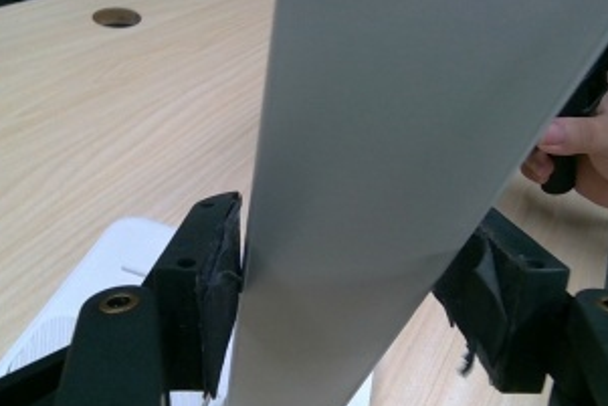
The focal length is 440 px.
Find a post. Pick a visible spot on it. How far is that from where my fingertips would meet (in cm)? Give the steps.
Where the fingertips would meet: pixel (338, 235), depth ≈ 11.4 cm
Post: pixel (348, 166), depth ≈ 6.9 cm
Ahead = object depth − fingertip depth = 6.9 − 11.4 = -4.5 cm
Right of the fingertips ≈ -0.2 cm
Down from the fingertips ≈ -1.4 cm
Total distance = √(ahead² + right² + down²) = √((-4.5)² + (-0.2)² + (-1.4)²) = 4.7 cm
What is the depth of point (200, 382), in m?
0.08
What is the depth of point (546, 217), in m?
0.35
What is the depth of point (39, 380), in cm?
6.5
